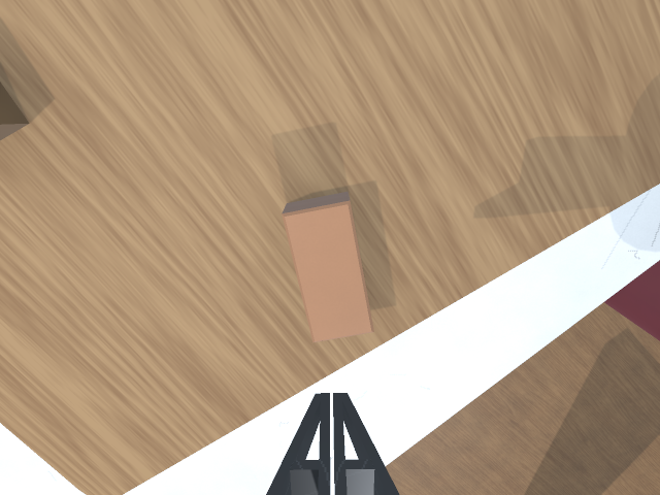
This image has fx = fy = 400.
fingertips to the block located at 328,266 along approach axis (mm) = 81
fingertips to the point at 98,72 along approach axis (mm) = 106
fingertips to the point at 89,411 along approach axis (mm) = 100
fingertips to the point at 52,273 along approach axis (mm) = 103
the point at 89,411 vertical displacement from gripper boresight, wrist camera (mm; count down as positive) = +96
planar TCP move to the point at 98,72 (mm; use signs: + is right and down) = [-97, -77]
the point at 52,273 left or right of hand = left
